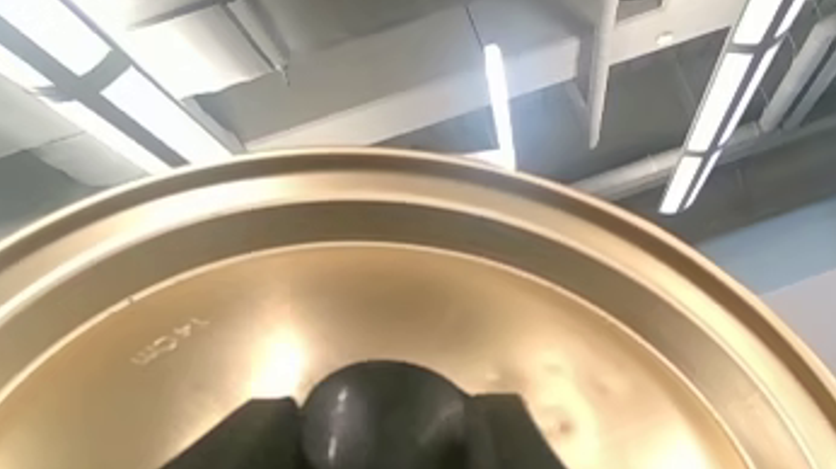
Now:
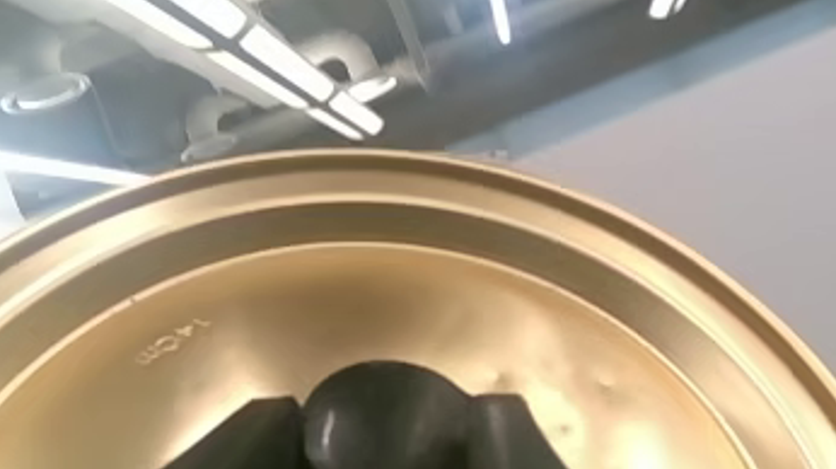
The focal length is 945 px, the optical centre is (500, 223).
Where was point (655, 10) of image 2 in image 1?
[667, 206]
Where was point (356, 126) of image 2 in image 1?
hidden
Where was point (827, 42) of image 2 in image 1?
[823, 282]
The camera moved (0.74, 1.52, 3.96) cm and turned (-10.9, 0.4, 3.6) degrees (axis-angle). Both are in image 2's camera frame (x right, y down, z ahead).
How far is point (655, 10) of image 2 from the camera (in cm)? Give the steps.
Same point in image 1: (667, 206)
Lens distortion: small
With the camera's turn undone = (667, 206) rotated by (10.9, -0.4, -3.6) degrees = (657, 13)
Shift in y = 13 - 10 = 3 px, too small to triangulate
Depth ~ 409.2 cm
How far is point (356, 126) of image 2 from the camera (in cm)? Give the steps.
Same point in image 1: hidden, so can't triangulate
Depth ~ 370.7 cm
